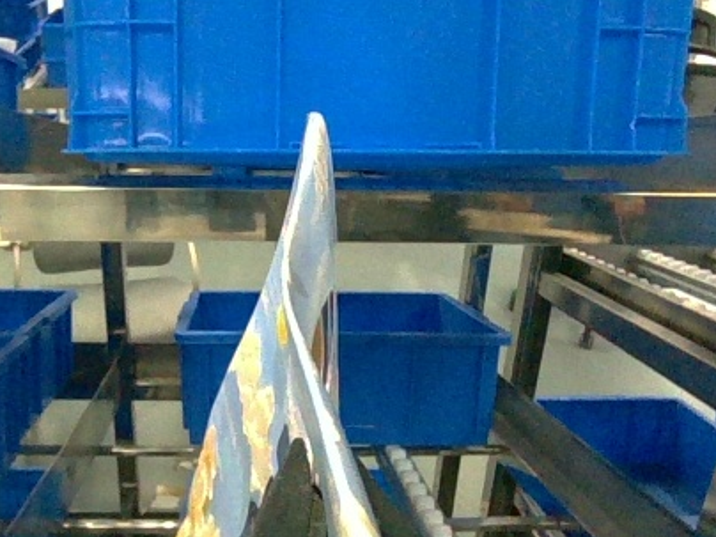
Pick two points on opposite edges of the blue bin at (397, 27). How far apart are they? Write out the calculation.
Actual size ~ 38.9 cm
Opposite edges: (67, 22), (687, 33)
Size in the image = sqrt((687 - 67)**2 + (33 - 22)**2) = 620 px
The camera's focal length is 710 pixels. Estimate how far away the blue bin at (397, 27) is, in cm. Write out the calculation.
Distance = focal length * actual size / size in the image = 710 * 38.9 / 620 = 44.5 cm
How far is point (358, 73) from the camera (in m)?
0.445
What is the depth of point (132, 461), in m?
1.390
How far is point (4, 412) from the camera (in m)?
0.890
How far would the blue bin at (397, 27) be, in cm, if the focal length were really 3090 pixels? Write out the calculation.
Distance = focal length * actual size / size in the image = 3090 * 38.9 / 620 = 193.9 cm
